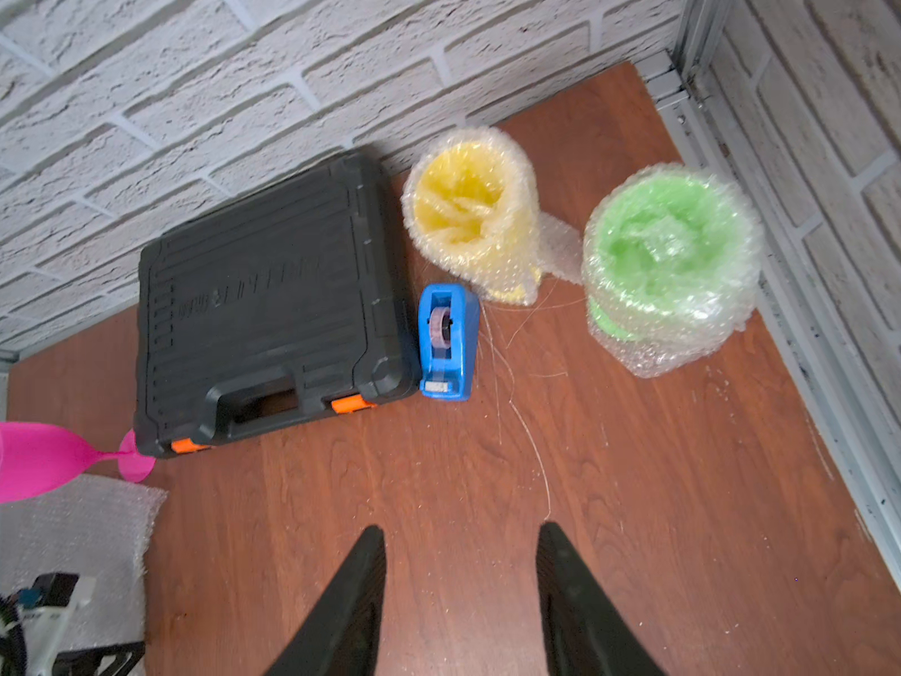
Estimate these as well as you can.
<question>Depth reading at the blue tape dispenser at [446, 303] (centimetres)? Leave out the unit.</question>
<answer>42.3</answer>
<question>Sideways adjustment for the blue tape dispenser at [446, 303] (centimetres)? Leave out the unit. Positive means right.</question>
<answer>-2.2</answer>
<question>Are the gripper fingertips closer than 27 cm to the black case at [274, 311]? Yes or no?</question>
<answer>No</answer>
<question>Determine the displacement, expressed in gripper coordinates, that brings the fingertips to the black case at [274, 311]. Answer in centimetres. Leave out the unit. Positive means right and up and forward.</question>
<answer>(-22.1, -8.7, 33.6)</answer>
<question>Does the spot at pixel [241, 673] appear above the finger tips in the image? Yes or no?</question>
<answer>No</answer>
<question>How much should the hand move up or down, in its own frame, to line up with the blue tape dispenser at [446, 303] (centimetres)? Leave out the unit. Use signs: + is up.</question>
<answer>-7.4</answer>
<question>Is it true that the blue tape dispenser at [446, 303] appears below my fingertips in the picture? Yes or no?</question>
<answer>No</answer>
